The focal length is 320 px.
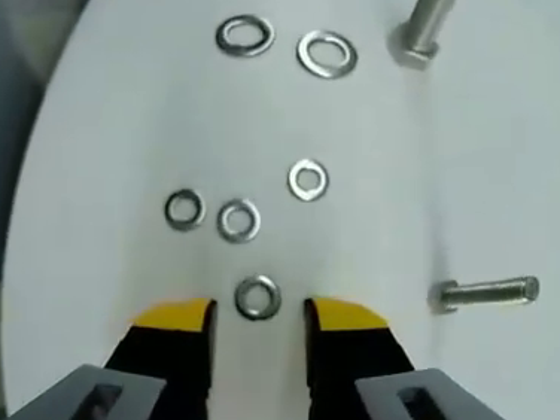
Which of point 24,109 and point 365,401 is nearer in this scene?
point 365,401

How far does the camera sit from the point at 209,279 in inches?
5.11

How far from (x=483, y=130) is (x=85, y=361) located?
24.2cm

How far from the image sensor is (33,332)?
4.53 inches

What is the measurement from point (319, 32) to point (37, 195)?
0.616ft

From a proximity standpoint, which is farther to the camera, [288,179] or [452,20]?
[452,20]

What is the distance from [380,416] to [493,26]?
0.913 feet

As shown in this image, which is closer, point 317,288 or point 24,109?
point 317,288

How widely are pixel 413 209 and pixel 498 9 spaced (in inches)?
8.96

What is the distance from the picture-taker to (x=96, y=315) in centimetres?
12.2

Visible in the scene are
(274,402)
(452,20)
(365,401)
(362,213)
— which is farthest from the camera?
(452,20)

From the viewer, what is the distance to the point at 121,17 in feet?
0.55

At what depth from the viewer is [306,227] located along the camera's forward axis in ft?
0.45

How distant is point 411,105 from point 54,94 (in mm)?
213

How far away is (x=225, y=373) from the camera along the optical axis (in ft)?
0.39

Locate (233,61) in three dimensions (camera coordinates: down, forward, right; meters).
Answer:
(-0.081, 0.159, -0.025)

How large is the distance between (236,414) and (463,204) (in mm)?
145

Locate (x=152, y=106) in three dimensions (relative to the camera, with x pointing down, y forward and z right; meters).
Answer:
(-0.053, 0.149, -0.066)

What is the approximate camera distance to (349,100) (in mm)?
155

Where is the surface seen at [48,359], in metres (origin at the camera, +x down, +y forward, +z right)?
(0.080, 0.113, -0.109)

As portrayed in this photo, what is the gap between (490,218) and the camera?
14.3cm

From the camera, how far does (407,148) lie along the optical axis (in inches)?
5.91

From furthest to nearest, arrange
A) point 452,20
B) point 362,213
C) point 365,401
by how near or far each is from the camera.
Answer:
point 452,20
point 362,213
point 365,401
